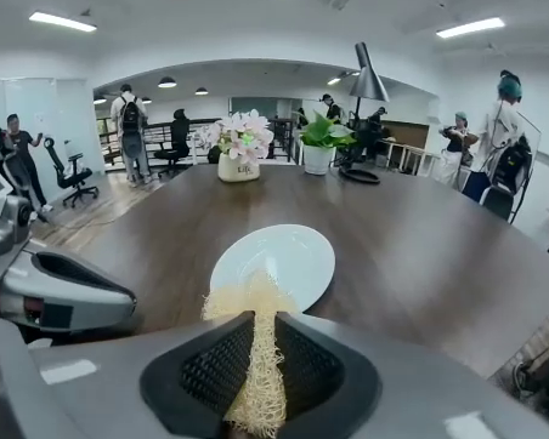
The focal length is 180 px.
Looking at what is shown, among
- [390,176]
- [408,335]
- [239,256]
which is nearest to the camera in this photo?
[408,335]

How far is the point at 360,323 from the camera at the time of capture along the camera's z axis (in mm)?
152

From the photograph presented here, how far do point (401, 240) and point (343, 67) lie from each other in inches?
157.32

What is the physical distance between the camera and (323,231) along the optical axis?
29.8cm

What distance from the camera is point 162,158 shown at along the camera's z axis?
280.0cm

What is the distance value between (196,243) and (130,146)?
3.003 meters

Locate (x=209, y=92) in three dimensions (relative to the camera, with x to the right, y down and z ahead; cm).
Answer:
(-143.4, -286.2, 355.3)

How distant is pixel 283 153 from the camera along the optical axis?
4147mm

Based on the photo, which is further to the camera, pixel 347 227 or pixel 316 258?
pixel 347 227

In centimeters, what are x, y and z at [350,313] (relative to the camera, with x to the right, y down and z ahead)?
(7.5, 9.2, 16.3)

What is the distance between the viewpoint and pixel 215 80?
11.251 ft

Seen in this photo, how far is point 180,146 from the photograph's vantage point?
9.251ft

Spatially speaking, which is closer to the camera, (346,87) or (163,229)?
(163,229)

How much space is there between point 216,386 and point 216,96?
15.546 ft

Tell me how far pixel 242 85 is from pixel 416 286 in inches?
183.39

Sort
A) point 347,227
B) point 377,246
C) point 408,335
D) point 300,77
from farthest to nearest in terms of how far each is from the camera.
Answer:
point 300,77, point 347,227, point 377,246, point 408,335

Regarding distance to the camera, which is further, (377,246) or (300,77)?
(300,77)

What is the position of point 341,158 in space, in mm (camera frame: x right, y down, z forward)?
(276, -252, 715)

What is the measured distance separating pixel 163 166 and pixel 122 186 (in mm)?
856

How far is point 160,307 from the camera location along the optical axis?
15.5cm

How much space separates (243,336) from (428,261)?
0.950ft

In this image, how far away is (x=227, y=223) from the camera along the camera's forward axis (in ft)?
1.008

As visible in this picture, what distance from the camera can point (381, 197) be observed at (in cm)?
46.8
